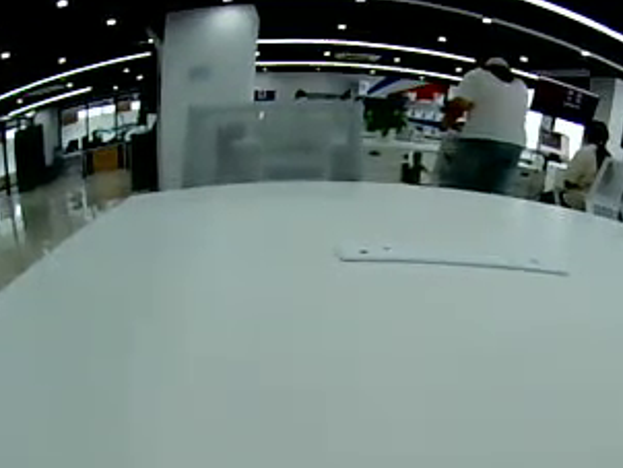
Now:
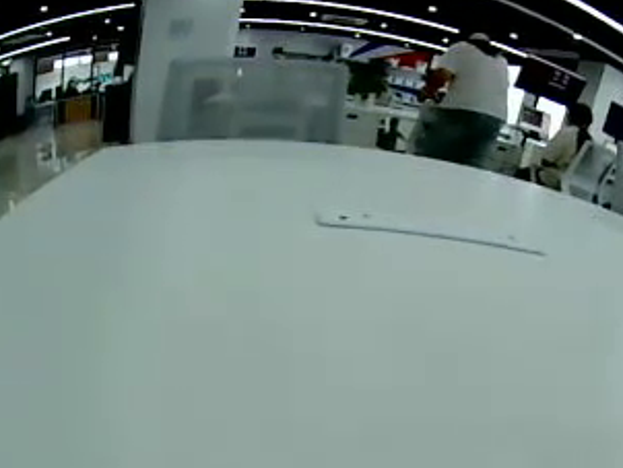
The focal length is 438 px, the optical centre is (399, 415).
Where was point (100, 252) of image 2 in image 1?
[130, 295]
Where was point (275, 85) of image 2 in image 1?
[296, 126]
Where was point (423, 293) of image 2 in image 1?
[450, 320]
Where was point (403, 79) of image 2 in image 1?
[422, 112]
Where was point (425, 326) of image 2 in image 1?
[453, 352]
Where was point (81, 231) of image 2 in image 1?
[111, 276]
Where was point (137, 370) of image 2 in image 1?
[166, 405]
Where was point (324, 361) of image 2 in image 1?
[351, 391]
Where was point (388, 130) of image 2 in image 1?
[412, 165]
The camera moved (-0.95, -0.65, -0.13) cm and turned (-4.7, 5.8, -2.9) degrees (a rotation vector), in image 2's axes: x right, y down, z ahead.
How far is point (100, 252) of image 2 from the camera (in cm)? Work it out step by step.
Match in image 1: (130, 295)
Lens distortion: too large to triangulate
Estimated depth ≈ 32.1 cm
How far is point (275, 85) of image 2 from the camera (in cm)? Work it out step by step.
Match in image 1: (296, 126)
Lens distortion: too large to triangulate
Estimated depth ≈ 82.4 cm
